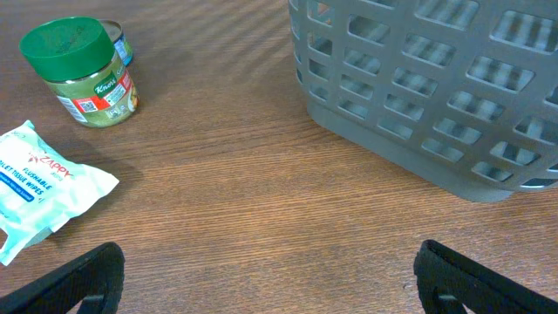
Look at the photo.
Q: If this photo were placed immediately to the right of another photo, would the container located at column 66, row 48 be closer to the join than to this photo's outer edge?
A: yes
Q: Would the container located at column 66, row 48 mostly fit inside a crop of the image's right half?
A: no
